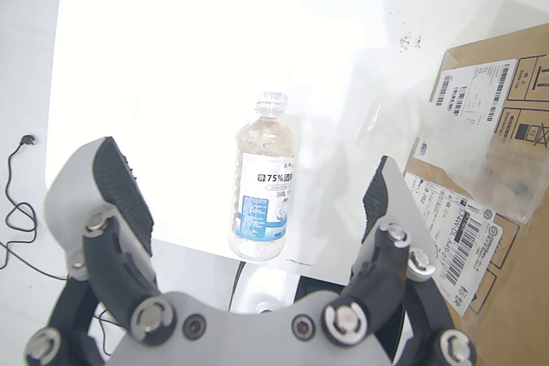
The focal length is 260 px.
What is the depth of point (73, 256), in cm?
8.3
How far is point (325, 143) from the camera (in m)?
0.311
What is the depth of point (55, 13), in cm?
89.9
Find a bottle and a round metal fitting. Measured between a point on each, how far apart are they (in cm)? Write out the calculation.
Bottle: at (264, 170), depth ≈ 25.4 cm
Round metal fitting: at (42, 347), depth ≈ 6.2 cm
Offset across the image ≈ 7.4 cm
Depth offset = 25.4 - 6.2 = 19.2 cm
Distance = √(offset across the image² + depth offset²) = √(7.4² + 19.2²) = 20.6 cm
